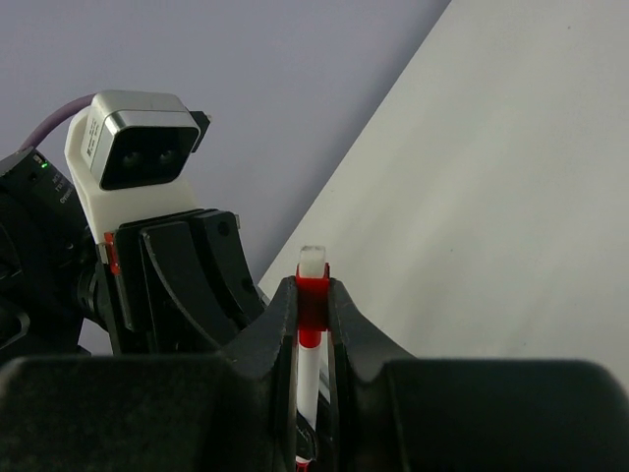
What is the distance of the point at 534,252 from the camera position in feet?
1.20

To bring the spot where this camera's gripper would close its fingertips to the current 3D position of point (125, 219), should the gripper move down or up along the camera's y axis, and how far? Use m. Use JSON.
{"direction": "up", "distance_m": 0.029}

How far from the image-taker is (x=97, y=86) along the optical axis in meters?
0.52

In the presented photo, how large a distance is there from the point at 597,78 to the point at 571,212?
0.17 meters

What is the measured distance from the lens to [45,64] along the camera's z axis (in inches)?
19.05

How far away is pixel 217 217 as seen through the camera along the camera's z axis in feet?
0.66

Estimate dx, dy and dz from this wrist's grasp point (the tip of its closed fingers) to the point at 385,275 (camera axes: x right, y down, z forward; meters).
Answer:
(0.086, 0.025, 0.335)

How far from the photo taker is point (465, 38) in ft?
1.98

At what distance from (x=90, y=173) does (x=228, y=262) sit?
0.251 ft

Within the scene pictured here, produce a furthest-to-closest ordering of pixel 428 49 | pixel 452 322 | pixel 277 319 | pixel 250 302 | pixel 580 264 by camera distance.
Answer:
pixel 428 49
pixel 452 322
pixel 580 264
pixel 250 302
pixel 277 319

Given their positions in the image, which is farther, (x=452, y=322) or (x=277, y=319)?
(x=452, y=322)

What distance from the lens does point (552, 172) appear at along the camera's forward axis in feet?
1.29

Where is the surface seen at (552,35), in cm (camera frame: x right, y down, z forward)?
(29.6, -25.8, 48.0)

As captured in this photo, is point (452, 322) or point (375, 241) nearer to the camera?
point (452, 322)

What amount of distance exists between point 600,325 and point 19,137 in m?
0.67

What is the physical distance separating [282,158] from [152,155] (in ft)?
1.65

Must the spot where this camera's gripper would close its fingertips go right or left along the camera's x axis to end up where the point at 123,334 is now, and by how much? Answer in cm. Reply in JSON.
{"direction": "left", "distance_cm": 9.2}

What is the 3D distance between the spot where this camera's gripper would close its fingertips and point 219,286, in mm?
64

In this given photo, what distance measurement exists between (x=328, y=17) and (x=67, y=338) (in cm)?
61.0

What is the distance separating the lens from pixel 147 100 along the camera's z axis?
0.18 m

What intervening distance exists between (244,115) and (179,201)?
0.45 m

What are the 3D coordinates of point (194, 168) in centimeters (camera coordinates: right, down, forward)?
(-19.7, -11.3, 60.9)

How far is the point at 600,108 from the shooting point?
1.273 feet

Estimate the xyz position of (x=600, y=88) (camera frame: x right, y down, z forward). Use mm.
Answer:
(297, -160, 399)

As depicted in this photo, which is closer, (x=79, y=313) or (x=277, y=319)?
(x=277, y=319)

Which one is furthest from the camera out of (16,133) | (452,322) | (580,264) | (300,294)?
(16,133)

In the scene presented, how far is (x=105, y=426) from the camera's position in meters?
0.03
